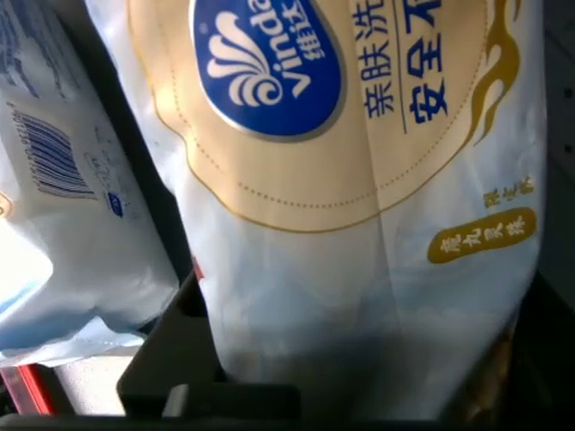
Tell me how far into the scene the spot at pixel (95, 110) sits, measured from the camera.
0.184 m.
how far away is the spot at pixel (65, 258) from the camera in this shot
0.113 m.
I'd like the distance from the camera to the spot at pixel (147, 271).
0.150 m.
